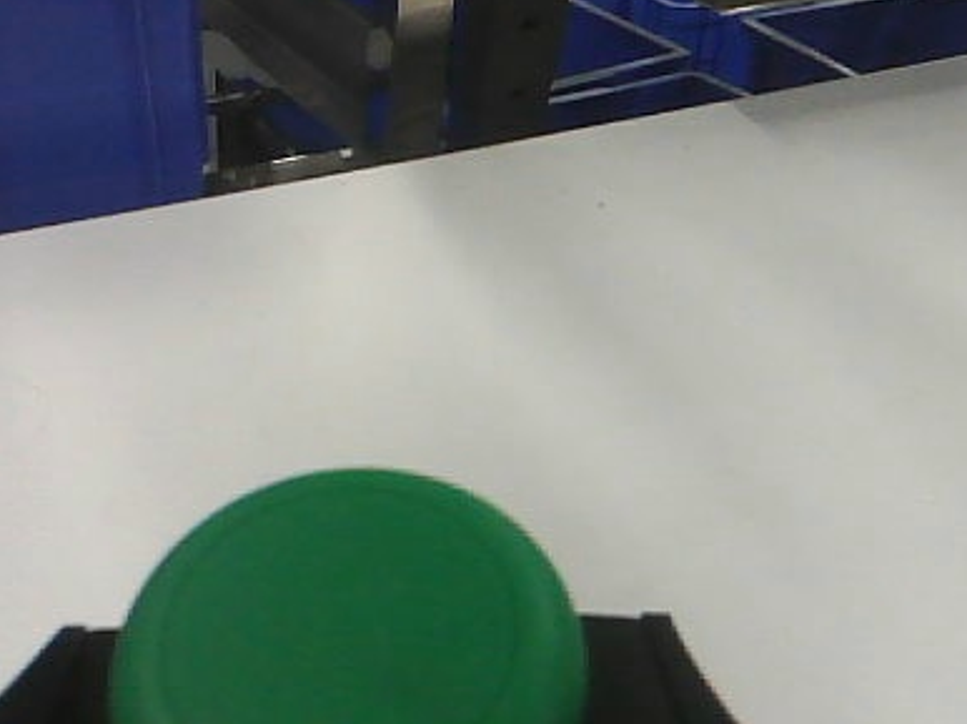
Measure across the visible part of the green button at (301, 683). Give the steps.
Real size ≈ 3.7 cm
Edge pixels: (111, 683), (584, 683)
Apparent size = 584 − 111 = 473 px
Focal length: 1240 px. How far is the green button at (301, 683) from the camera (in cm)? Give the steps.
Depth = focal length × real size / apparent size = 1240 × 3.7 / 473 = 9.7 cm
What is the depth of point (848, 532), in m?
0.50
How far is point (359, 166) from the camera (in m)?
0.77
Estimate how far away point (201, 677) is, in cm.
9.5
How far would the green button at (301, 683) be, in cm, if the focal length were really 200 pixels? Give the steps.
Depth = focal length × real size / apparent size = 200 × 3.7 / 473 = 1.6 cm
